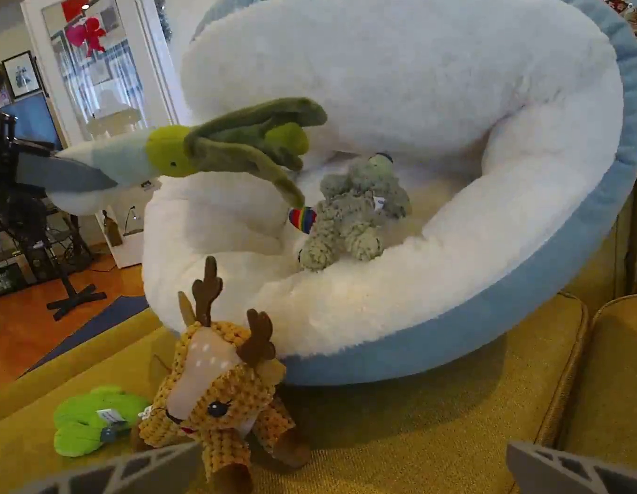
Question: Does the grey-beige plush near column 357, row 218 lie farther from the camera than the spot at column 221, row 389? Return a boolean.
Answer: true

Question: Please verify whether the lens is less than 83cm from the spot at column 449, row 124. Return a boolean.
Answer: true

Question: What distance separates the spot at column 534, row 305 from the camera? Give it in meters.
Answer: 0.304m

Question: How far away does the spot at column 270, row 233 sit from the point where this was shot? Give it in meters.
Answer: 0.612m

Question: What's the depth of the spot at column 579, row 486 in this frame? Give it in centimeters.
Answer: 7.2cm

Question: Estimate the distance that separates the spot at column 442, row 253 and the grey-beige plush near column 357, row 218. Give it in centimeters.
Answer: 10.0cm

